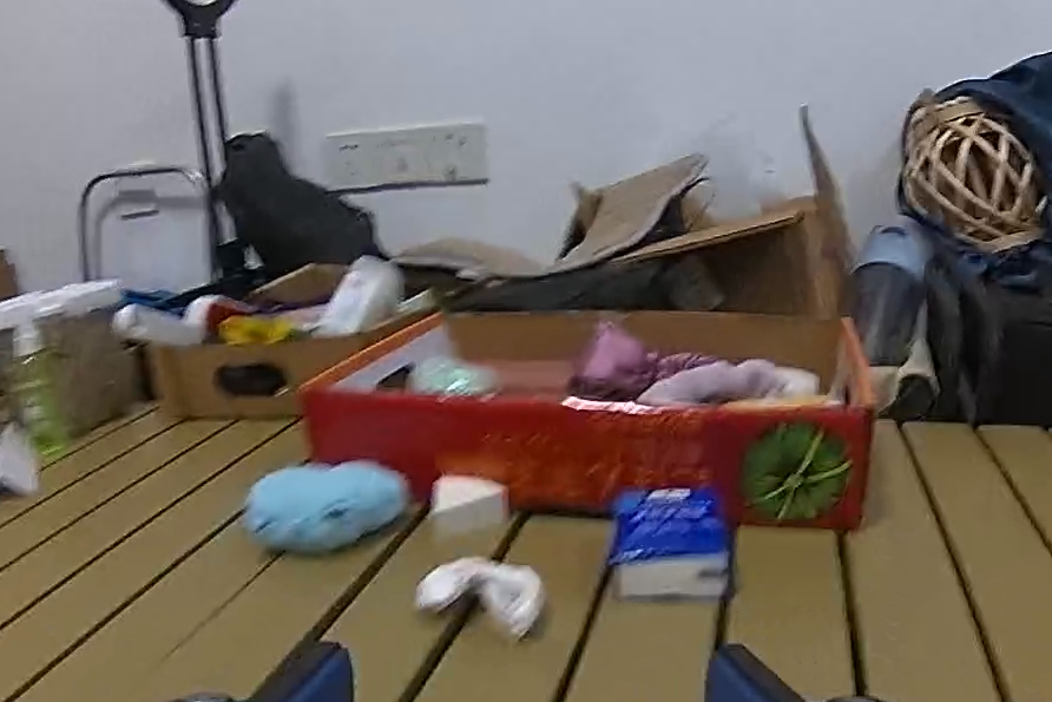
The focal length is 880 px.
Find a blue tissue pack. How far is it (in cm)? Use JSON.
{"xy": [669, 544], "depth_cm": 39.7}
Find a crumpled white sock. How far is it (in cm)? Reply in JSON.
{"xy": [484, 591], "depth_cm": 39.3}
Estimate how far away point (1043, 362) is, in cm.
74.8
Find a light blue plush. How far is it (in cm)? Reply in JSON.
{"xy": [324, 506], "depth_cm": 44.7}
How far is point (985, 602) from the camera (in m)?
0.368
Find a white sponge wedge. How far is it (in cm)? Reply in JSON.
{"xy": [468, 506], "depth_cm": 47.4}
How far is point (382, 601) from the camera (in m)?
0.414
